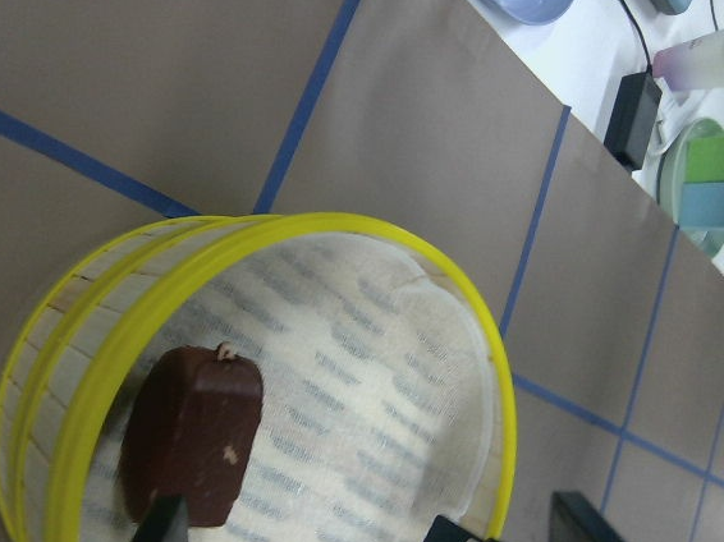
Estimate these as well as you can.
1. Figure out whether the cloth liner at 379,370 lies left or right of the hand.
right
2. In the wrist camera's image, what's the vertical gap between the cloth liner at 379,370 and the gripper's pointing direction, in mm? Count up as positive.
7
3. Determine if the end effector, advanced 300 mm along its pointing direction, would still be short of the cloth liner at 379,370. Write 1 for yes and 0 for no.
0
